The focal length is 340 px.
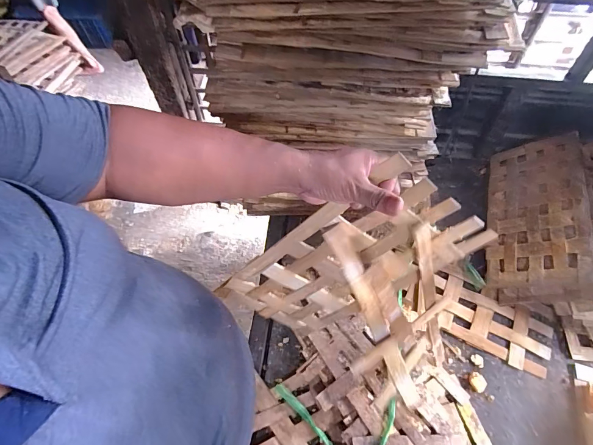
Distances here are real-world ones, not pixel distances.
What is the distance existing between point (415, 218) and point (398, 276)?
143 millimetres

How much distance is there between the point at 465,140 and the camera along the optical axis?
100.6cm

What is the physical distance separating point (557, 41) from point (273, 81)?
1046 mm

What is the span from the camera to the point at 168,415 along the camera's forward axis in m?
0.28

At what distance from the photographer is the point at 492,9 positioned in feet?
1.55

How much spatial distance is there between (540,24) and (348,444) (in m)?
1.27

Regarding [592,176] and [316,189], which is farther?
[592,176]

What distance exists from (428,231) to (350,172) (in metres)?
0.17

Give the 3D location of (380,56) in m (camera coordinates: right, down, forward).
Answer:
(0.144, -0.280, 0.551)

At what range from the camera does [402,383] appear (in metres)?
0.66

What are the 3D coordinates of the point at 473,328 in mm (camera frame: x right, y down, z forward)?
(422, 251, 785)

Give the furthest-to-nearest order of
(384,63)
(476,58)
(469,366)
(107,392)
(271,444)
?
(469,366), (271,444), (384,63), (476,58), (107,392)

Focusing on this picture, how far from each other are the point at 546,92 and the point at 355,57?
2.036ft

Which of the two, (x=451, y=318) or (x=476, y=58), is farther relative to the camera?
(x=451, y=318)

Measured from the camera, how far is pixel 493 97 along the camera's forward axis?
2.866 ft

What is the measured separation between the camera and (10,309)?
201mm

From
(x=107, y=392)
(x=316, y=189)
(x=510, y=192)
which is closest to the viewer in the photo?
(x=107, y=392)

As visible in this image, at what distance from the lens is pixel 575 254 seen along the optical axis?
2.371ft

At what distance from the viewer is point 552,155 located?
876 mm

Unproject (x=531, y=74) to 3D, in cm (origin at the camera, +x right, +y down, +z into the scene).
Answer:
(59.7, -37.4, 80.3)

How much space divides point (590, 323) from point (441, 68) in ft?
2.09

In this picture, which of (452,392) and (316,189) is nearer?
(316,189)

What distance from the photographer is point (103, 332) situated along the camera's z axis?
0.26 meters
